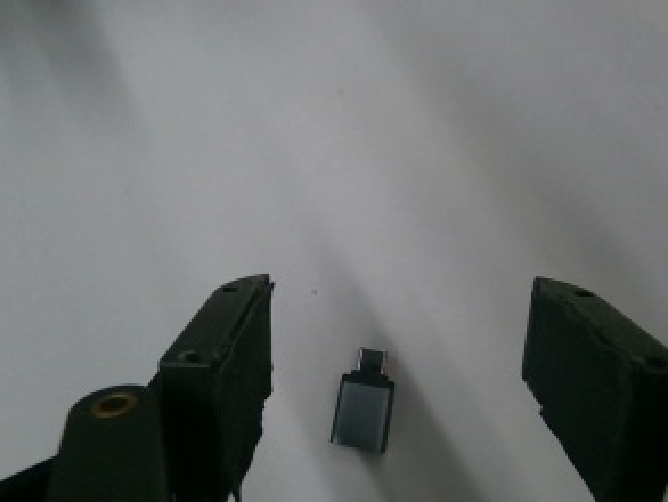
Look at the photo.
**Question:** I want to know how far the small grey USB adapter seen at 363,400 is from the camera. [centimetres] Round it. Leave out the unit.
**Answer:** 13

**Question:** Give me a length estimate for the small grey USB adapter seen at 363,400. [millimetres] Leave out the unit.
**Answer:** 26

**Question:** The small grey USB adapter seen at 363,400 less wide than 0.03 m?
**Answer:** yes

